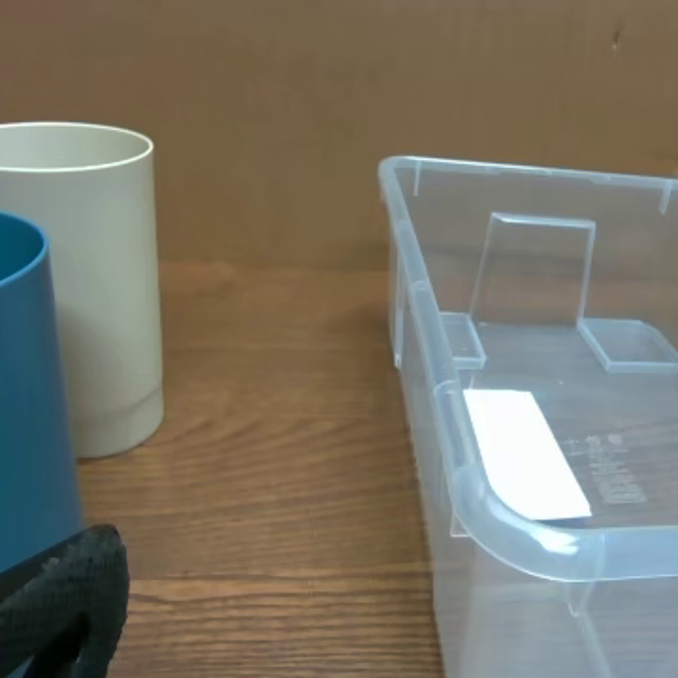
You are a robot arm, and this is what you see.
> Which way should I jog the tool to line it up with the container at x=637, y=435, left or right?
Right.
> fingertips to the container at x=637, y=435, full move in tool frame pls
Right by 13.7 cm, down by 16.4 cm and forward by 26.7 cm.
